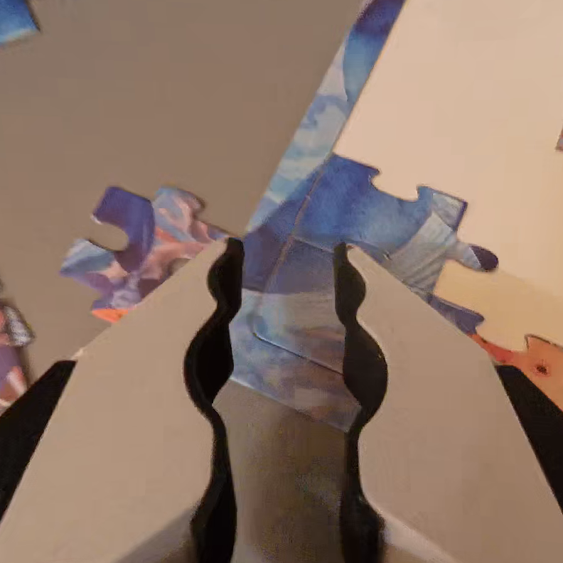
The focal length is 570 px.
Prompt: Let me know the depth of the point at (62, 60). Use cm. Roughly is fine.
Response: 21 cm

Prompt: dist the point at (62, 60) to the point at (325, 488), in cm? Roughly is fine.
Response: 17 cm

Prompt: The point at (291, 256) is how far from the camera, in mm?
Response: 182 mm

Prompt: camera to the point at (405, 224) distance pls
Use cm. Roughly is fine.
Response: 18 cm

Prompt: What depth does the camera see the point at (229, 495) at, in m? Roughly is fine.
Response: 0.14 m

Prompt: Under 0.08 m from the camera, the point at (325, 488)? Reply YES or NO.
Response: NO

